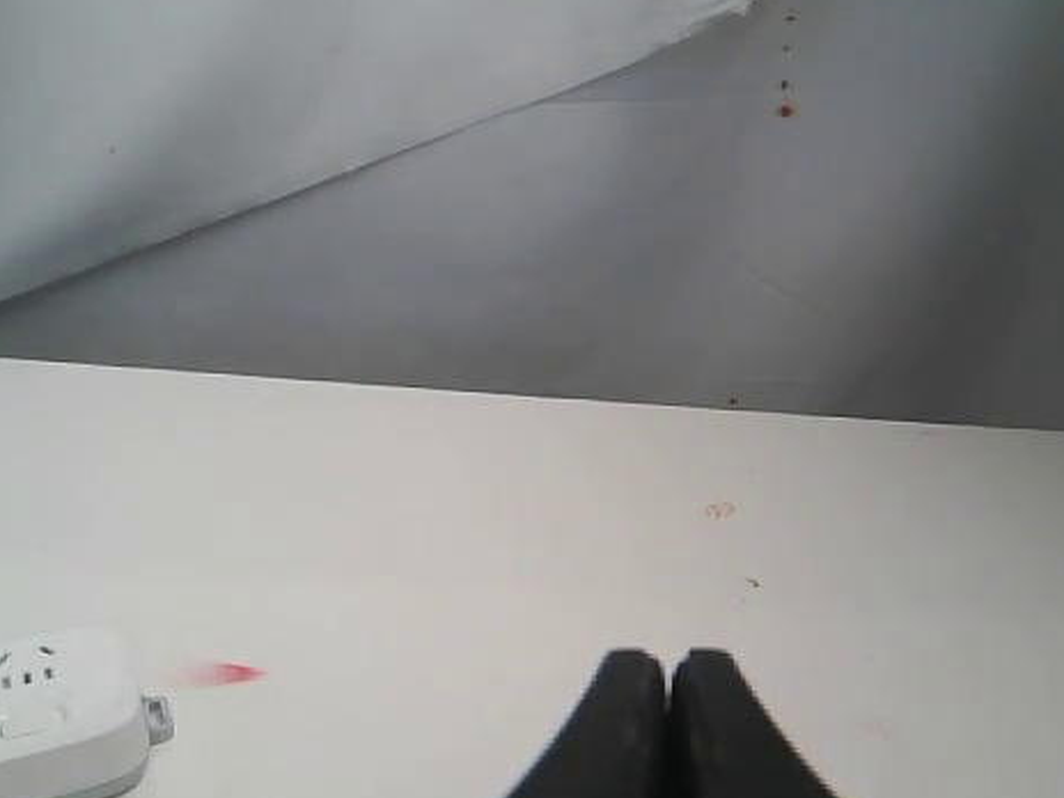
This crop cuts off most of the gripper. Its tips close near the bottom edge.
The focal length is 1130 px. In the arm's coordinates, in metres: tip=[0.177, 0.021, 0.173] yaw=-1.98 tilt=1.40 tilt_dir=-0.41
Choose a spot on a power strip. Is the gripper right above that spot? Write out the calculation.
Power strip: pixel (40, 728)
Going straight down, the gripper lands: below the image
Error right in the image ≈ -0.181 m
Error up in the image ≈ 0.182 m
Image right, in the arm's axes = (cos(yaw), sin(yaw)) = (cos(-1.98), sin(-1.98)) = (-0.398, -0.917)
Image up, in the arm's axes = (-sin(yaw), cos(yaw)) = (0.917, -0.398)
Move = error right · image right + error up · image up = -0.181 · (-0.398, -0.917) + 0.182 · (0.917, -0.398) = (0.239, 0.094) m
Goal = tip + move = (0.177, 0.021) + (0.239, 0.094) = (0.416, 0.115) m
Distance to move = √(0.239² + 0.094²) = 0.257 m
Lined up (within 0.02 m)? 0.257 ≥ 0.02, so no
